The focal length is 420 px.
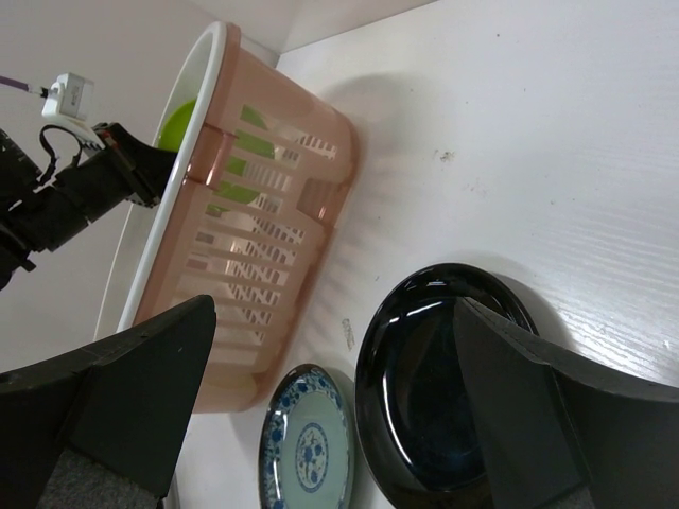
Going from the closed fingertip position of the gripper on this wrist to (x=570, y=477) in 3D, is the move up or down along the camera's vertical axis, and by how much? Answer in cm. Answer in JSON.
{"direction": "down", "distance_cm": 2.0}

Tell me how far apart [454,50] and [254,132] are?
18.0 cm

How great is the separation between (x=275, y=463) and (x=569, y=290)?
311 millimetres

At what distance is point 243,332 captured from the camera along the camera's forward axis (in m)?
0.403

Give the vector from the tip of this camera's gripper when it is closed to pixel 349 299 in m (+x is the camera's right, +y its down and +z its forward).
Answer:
(0.007, 0.024, 0.226)

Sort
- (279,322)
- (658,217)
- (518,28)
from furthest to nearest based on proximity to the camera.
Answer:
(279,322)
(518,28)
(658,217)

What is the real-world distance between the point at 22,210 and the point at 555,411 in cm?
48.4

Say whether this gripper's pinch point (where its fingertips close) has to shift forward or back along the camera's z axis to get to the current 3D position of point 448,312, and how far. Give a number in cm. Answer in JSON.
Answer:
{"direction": "forward", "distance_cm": 11.2}

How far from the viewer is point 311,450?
0.355m

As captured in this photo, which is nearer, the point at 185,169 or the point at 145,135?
the point at 185,169

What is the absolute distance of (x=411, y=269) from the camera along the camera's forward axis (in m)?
0.317

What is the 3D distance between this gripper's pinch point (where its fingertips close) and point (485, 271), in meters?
0.120

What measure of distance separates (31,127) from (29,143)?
0.026m

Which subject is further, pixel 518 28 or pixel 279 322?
pixel 279 322

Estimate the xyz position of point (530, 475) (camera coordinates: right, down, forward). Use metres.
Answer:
(0.038, 0.047, 0.086)

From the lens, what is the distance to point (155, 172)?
471mm

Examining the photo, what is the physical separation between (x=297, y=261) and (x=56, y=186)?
0.256 m

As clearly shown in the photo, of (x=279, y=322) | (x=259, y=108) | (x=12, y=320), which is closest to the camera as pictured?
(x=259, y=108)

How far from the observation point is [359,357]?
0.307m

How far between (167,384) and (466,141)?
26.3 cm

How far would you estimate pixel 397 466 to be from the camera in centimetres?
25.9

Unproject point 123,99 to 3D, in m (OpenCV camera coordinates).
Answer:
(-0.391, -0.264, 0.715)

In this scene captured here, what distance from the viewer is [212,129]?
0.315m

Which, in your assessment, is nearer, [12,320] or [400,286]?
[400,286]

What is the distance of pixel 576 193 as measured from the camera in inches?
8.74

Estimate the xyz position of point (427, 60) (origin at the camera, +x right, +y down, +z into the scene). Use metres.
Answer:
(0.071, -0.172, 0.374)

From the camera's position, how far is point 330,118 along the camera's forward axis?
1.319 ft
